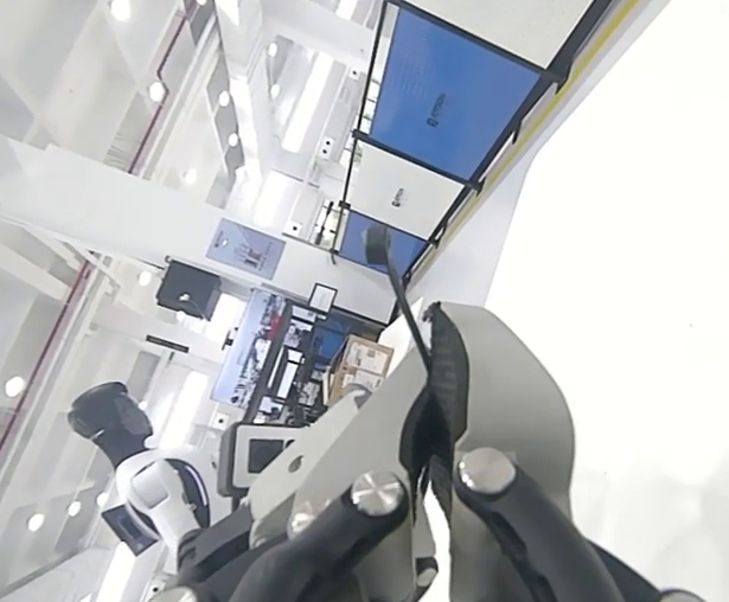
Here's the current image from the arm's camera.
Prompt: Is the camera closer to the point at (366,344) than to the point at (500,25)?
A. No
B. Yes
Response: B

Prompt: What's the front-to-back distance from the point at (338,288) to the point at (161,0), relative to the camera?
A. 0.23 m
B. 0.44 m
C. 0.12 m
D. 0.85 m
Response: D

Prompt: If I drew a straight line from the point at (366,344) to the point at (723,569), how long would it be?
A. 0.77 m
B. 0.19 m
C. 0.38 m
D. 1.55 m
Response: D

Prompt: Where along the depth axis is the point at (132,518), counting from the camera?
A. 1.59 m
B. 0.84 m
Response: A

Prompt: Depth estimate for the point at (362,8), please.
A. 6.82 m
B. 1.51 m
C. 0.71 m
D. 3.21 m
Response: A

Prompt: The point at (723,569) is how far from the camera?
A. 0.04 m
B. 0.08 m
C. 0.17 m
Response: C

